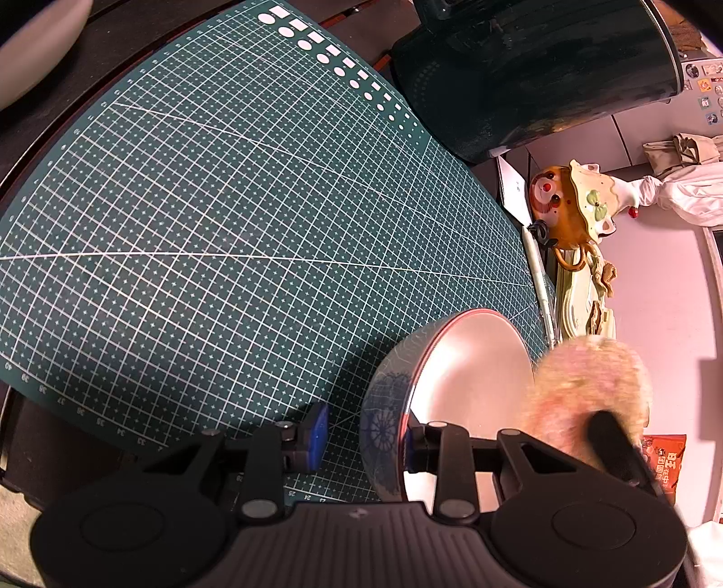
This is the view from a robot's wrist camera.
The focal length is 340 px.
The surface at 160,362 is at a depth of 11.9 centimeters.
In camera coordinates, the surface at 484,273 has a depth of 26.5 centimeters.
In camera coordinates, the surface at 613,235 has a depth of 118.2 centimeters.
The surface at 364,143 lies at roughly 19.3 centimeters from the camera.
